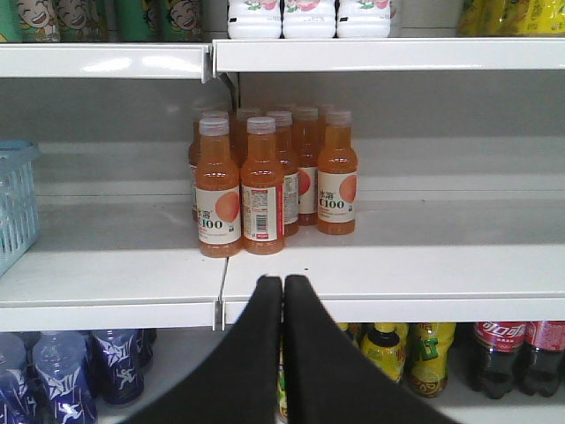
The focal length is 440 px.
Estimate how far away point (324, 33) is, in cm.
51.7
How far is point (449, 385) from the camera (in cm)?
80.1
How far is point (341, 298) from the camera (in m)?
0.544
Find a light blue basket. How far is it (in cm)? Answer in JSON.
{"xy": [18, 205], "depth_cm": 61.9}
